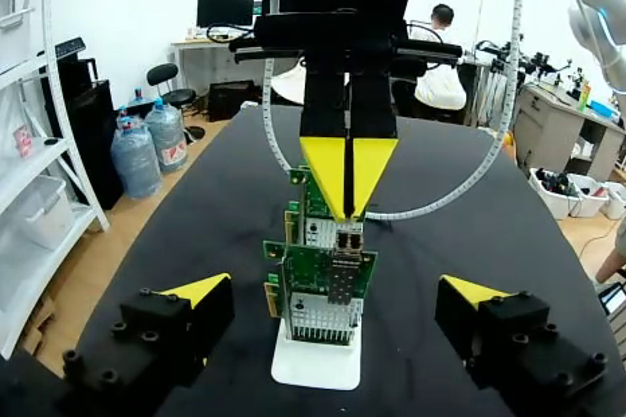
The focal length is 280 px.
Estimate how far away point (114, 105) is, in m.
1.577
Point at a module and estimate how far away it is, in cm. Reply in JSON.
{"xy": [316, 289], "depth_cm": 17.2}
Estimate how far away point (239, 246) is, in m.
0.335
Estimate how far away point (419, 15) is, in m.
2.483
